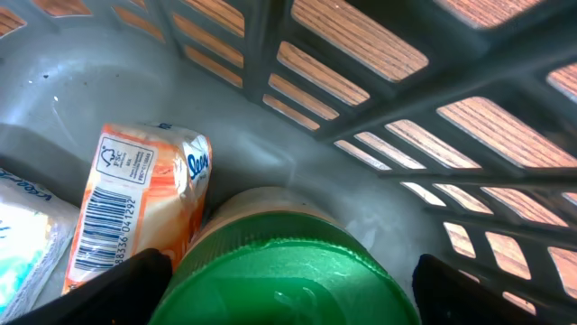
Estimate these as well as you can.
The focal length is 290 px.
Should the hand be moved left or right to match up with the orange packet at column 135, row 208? Left.
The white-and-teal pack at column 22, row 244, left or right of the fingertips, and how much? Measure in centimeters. Left 10.0 centimeters.
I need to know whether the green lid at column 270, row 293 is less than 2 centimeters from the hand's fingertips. Nope.
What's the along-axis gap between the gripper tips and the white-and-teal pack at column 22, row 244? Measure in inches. About 0.5 inches.
